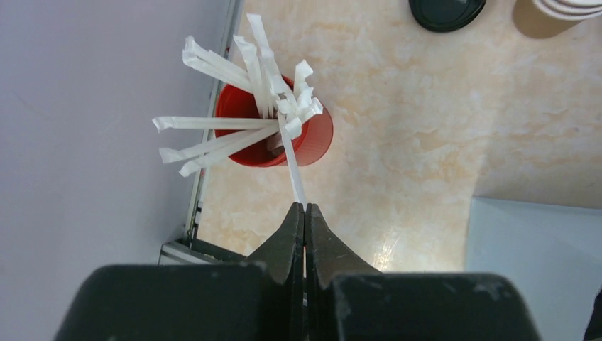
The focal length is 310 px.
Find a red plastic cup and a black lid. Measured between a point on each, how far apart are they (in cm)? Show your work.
Red plastic cup: at (237, 106), depth ≈ 36.6 cm
Black lid: at (441, 15), depth ≈ 39.2 cm
Offset across the image ≈ 28.5 cm
Depth offset = 39.2 - 36.6 = 2.6 cm
Total distance = sqrt(offset across the image^2 + depth offset^2) = sqrt(28.5^2 + 2.6^2) = 28.6 cm
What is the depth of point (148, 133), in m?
0.452
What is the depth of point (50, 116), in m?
0.323
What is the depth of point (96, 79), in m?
0.359
